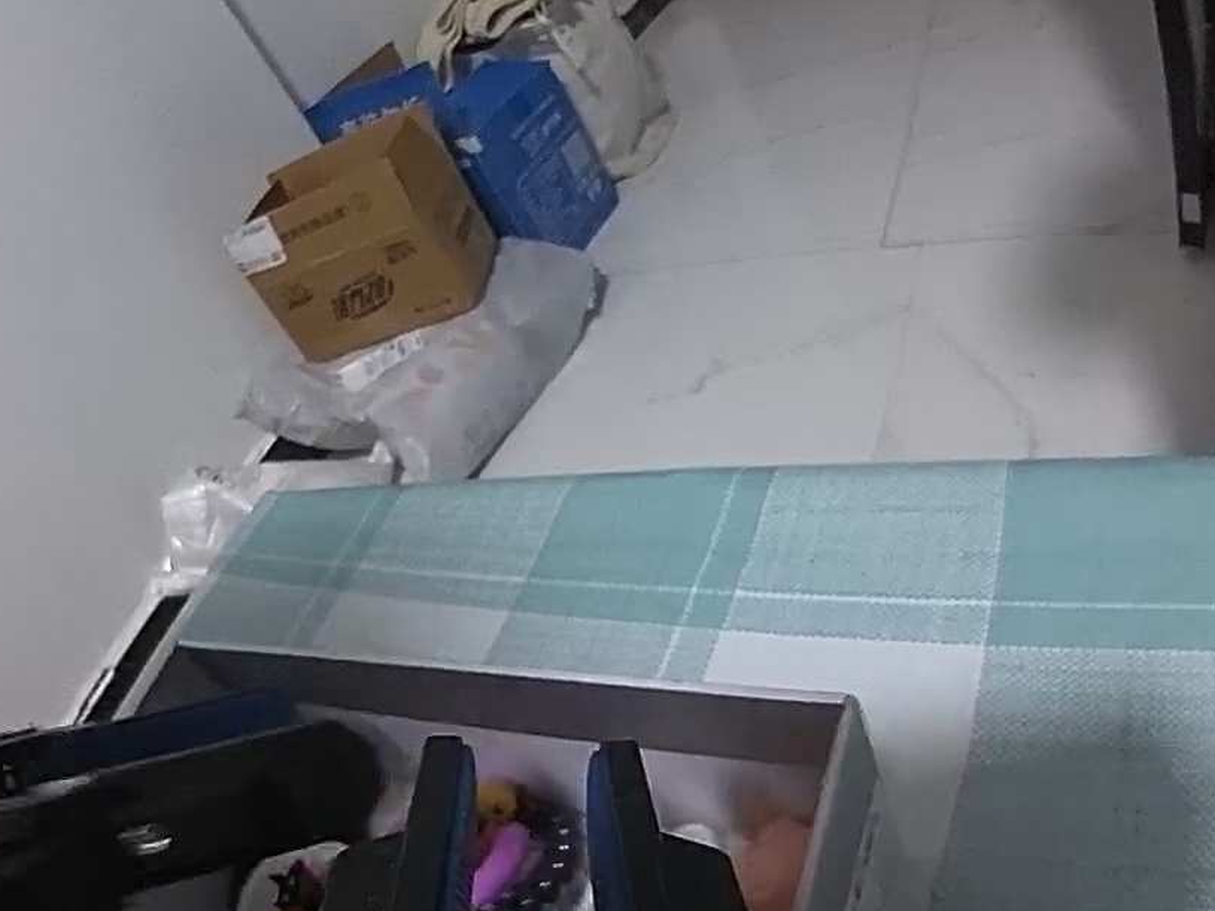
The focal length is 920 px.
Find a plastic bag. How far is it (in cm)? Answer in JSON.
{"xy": [442, 394], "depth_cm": 104.0}
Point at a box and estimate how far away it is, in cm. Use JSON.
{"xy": [367, 239], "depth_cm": 104.5}
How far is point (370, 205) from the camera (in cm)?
101.6
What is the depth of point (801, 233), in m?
1.143
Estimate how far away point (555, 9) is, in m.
1.245
